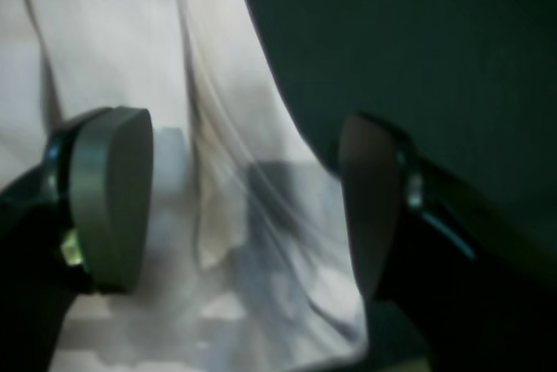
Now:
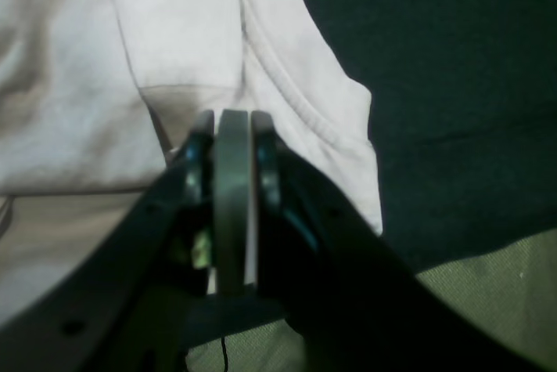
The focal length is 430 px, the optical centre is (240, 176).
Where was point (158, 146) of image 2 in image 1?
hidden
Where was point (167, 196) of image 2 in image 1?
on the gripper
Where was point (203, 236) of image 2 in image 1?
on the gripper
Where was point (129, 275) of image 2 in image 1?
on the gripper
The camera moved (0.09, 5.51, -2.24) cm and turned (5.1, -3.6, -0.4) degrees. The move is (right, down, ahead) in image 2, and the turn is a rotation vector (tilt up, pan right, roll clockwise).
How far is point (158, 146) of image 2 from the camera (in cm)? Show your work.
Same point in image 1: hidden, so can't triangulate
Depth by eye ≈ 18.4 cm
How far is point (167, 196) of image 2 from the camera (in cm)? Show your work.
Same point in image 1: it moves with the camera, so can't triangulate
Depth by eye ≈ 8.8 cm
